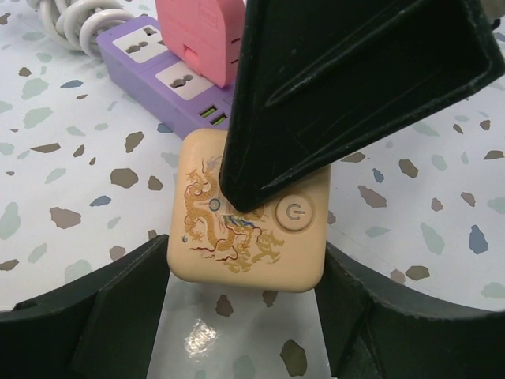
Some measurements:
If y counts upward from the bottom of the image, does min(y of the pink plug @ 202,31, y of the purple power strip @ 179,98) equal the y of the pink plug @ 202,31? No
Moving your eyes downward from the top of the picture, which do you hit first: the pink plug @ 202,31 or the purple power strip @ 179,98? The pink plug
